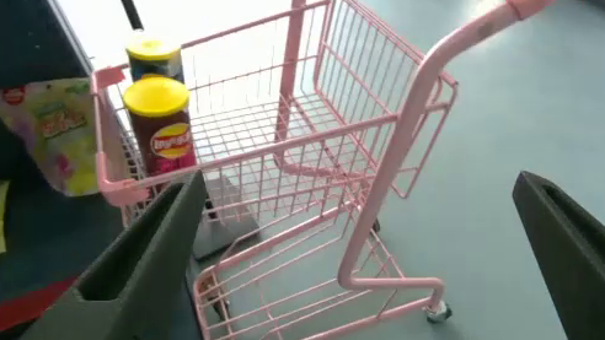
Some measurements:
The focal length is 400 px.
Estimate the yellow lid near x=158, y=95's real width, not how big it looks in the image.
6.7 cm

